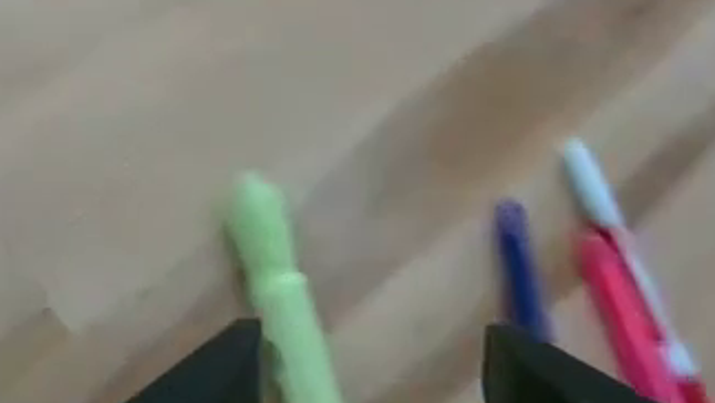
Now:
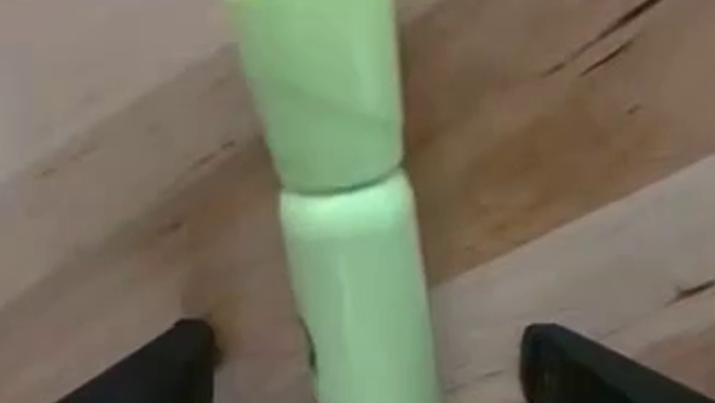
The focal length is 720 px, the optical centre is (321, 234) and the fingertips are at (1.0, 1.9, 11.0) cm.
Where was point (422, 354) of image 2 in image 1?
[329, 368]
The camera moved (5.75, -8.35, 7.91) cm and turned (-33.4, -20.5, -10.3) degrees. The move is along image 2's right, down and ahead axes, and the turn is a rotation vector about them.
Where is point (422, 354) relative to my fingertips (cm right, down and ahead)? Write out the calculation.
In image 1: (329, 368)
Lens distortion: small
With the camera's turn undone = (329, 368) rotated by (33.4, 20.5, 10.3) degrees = (630, -52)
Disparity in y = -52 - 354 = -406 px
Pixels from centre = -52 - 234 = -286 px
Depth = (focal length * move down - pixels from centre * move ahead) / disparity = (720 * (-8.35) - (-286) * 7.91) / (-406) = (-6012 - (-2262.26)) / (-406) = -3749.74 / (-406) = 9.2 cm
Right of the camera = (x - centre x) * depth / focal length = (422 - 321) * 9.2 / 720 = 1.3 cm
Down from the camera = (y - centre y) * depth / focal length = (354 - 234) * 9.2 / 720 = 1.5 cm
From the fingertips = (right, down, depth) - fingertips = (1.3, 1.5, 9.2) - (1.0, 1.9, 11.0) = (0.3, -0.4, -1.8) cm
Between the fingers? yes
